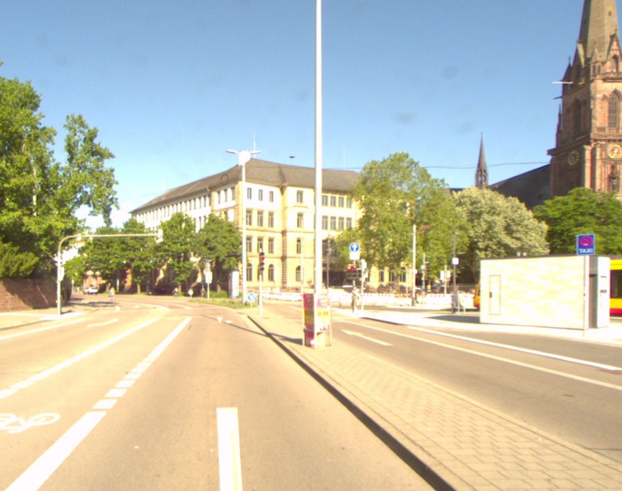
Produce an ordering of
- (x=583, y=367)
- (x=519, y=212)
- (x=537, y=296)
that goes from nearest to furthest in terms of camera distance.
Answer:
(x=583, y=367) → (x=537, y=296) → (x=519, y=212)

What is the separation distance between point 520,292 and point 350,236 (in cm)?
4894

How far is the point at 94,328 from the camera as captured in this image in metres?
18.9

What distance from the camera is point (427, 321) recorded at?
2422 centimetres

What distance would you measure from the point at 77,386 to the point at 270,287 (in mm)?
66973

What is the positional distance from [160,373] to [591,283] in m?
17.7

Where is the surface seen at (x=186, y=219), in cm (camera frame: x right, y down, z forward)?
(-2195, -447, 7763)

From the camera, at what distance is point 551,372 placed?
1055cm

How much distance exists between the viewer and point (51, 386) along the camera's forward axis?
294 inches

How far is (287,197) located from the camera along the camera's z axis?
269 ft

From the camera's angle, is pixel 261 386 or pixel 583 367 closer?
pixel 261 386

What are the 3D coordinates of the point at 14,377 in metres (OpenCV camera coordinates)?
(-6.00, 2.63, 8.18)

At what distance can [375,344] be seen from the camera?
550 inches

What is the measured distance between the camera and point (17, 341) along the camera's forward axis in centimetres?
1395

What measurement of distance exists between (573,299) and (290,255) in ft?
205

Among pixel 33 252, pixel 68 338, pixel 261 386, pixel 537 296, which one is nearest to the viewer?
pixel 261 386

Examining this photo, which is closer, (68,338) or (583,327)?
(68,338)

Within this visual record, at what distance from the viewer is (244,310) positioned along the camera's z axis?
32762mm

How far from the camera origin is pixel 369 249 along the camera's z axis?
69.0 meters

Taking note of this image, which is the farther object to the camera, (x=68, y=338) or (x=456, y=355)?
(x=68, y=338)

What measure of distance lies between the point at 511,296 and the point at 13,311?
29.9 m

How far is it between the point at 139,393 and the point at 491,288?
17844 mm

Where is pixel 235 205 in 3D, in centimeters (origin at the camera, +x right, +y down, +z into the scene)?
(-1336, -644, 7719)
